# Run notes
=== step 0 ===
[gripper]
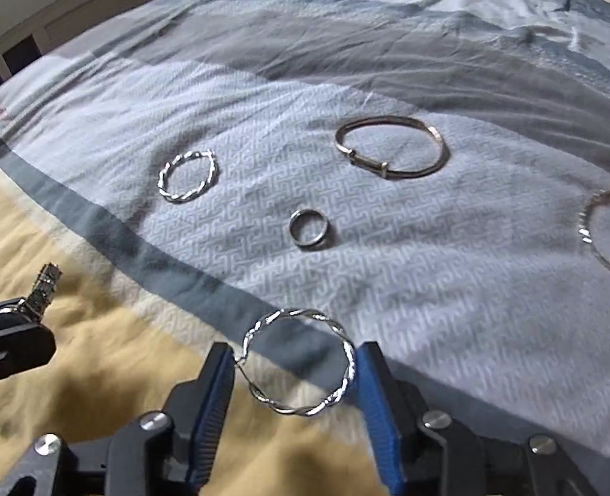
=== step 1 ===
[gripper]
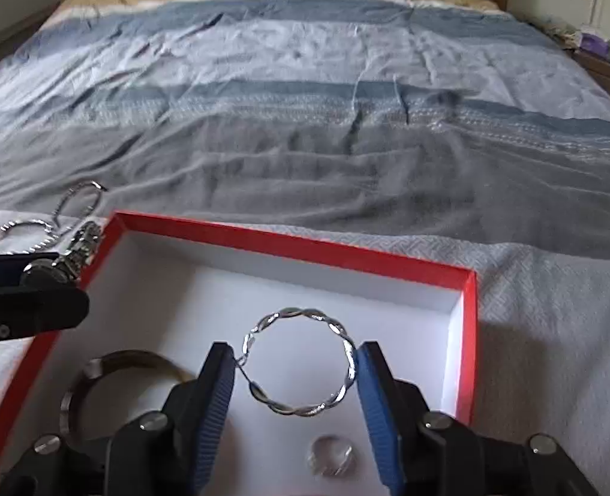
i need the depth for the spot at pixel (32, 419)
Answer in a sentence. The distance from the camera to the spot at pixel (32, 419) is 5.6 inches.
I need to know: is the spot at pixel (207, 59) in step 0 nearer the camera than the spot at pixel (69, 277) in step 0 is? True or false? false
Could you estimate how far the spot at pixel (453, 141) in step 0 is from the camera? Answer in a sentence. The spot at pixel (453, 141) in step 0 appears at a camera distance of 8.5 inches.
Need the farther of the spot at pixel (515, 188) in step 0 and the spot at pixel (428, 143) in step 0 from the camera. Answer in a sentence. Comparing how far the spot at pixel (515, 188) in step 0 and the spot at pixel (428, 143) in step 0 are from the camera, the farther is the spot at pixel (428, 143) in step 0.
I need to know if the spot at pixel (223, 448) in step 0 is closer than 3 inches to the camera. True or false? false
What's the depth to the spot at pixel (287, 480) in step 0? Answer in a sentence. Seen from the camera, the spot at pixel (287, 480) in step 0 lies at a depth of 4.5 inches.
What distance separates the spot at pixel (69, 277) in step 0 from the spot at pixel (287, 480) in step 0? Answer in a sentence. A string stretched from the spot at pixel (69, 277) in step 0 to the spot at pixel (287, 480) in step 0 would measure 6.3 inches.
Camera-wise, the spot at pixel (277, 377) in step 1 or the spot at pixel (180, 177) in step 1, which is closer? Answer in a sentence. Comparing the spot at pixel (277, 377) in step 1 and the spot at pixel (180, 177) in step 1, the smaller distance from the camera belongs to the spot at pixel (277, 377) in step 1.
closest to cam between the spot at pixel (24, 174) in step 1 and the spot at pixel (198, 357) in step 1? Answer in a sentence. Between the spot at pixel (24, 174) in step 1 and the spot at pixel (198, 357) in step 1, the one more in the foreground is the spot at pixel (198, 357) in step 1.
